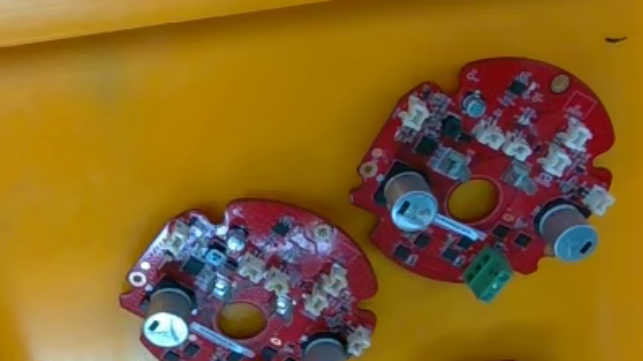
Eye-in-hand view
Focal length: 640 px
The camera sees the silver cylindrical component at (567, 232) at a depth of 22.5 centimetres.
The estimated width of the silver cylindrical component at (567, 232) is 1.5 centimetres.
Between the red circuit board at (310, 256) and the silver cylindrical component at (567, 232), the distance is 9.2 centimetres.
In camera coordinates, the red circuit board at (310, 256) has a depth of 22.9 centimetres.
